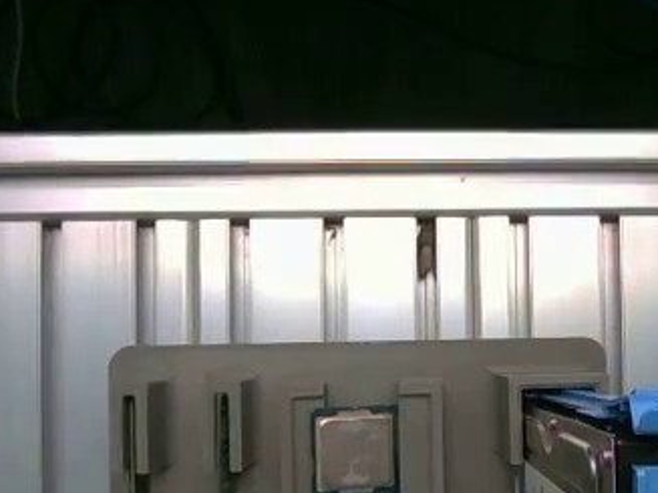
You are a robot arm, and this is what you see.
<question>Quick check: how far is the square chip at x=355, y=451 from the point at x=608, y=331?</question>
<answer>12.1 centimetres</answer>
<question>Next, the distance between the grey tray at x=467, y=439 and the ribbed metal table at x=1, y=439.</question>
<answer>19.7 centimetres</answer>
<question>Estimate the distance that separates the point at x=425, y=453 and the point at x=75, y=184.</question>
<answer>18.8 centimetres</answer>
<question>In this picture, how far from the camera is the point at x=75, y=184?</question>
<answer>36.2 centimetres</answer>
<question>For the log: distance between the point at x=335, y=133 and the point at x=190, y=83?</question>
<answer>91.7 centimetres</answer>
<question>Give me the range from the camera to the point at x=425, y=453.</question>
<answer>31.7 centimetres</answer>
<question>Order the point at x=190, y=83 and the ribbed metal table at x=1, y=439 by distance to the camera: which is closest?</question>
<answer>the ribbed metal table at x=1, y=439</answer>
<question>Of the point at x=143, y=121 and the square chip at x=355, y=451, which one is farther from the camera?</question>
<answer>the point at x=143, y=121</answer>
